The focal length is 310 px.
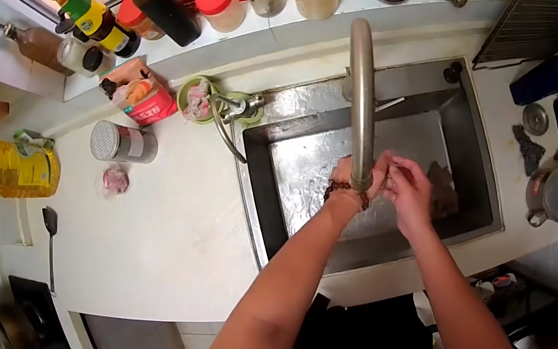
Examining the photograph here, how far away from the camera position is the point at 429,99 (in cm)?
79.2

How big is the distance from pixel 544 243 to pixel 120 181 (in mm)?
1138

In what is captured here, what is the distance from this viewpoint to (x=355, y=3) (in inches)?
19.93

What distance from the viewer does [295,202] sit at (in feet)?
3.011

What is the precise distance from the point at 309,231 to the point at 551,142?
0.666 m

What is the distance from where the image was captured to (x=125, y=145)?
641 millimetres

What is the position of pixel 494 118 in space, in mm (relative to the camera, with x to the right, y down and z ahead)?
(507, -128, 595)

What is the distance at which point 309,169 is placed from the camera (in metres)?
0.905

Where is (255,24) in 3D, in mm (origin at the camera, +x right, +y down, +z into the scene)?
(-60, -290, 562)

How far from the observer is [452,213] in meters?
0.810

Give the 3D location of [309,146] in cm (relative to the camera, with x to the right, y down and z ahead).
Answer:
(9.1, -8.3, 90.9)

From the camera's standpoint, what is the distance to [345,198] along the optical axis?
0.478 m

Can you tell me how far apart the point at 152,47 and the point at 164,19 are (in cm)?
15.8

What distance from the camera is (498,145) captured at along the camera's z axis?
1.949 feet

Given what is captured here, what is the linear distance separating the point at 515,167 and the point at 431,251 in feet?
1.262

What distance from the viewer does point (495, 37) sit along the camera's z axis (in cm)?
47.3
